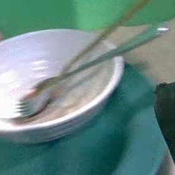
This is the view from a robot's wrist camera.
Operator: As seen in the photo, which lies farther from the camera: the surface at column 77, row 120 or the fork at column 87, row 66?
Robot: The fork at column 87, row 66.
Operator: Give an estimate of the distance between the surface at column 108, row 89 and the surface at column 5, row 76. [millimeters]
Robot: ~121 millimeters.
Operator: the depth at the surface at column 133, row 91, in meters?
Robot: ~0.250 meters.
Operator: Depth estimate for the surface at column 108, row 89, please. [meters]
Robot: ~0.213 meters.
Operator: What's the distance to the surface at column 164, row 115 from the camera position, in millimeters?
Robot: ~99 millimeters.
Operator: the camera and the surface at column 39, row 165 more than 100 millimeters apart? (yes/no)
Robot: Yes.
